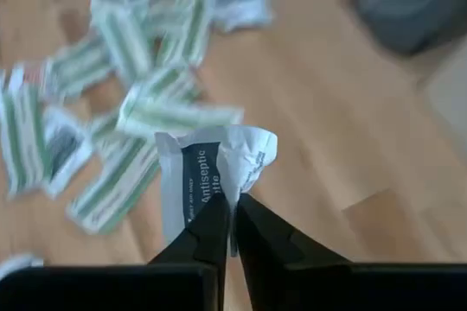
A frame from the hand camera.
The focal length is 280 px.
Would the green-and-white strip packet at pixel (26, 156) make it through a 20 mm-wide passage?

No.

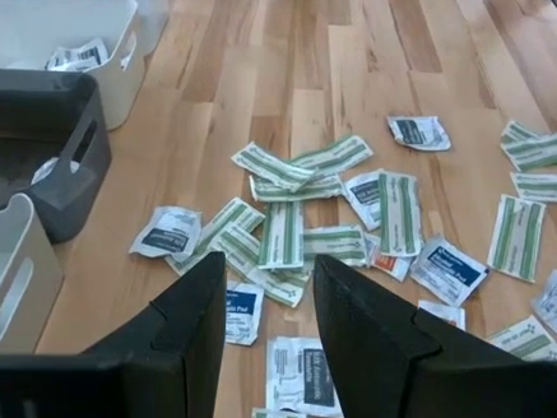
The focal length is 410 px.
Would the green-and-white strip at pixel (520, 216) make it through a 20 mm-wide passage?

No.

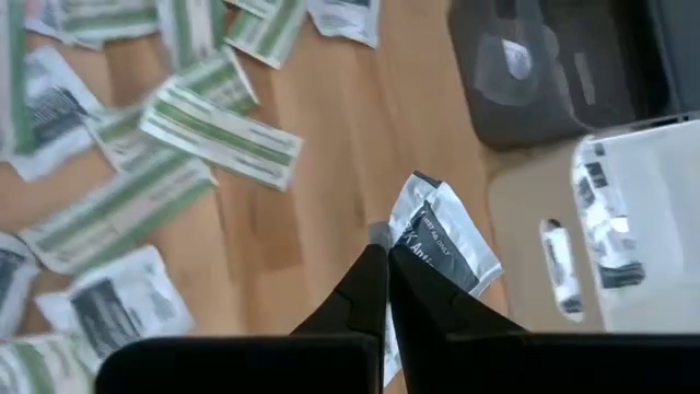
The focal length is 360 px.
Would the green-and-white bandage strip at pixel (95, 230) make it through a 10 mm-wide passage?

No.

